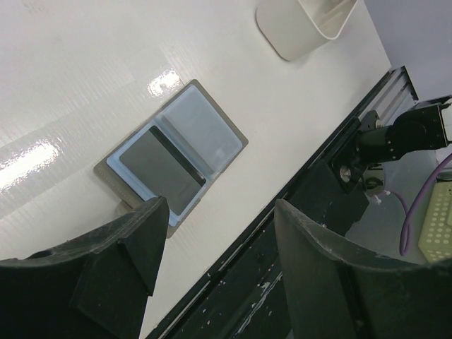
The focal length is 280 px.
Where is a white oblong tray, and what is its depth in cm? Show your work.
Position in the image: (296, 32)
Edges: (260, 30), (342, 30)
Apparent size = 342 - 260 = 82 px
Real size ≈ 11.3 cm
Depth = focal length * real size / apparent size = 280 * 11.3 / 82 = 38.6 cm
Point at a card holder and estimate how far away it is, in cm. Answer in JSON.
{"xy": [201, 131], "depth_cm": 31.7}
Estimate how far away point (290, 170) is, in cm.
40.8
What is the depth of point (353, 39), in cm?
55.1
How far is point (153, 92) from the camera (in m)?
0.301
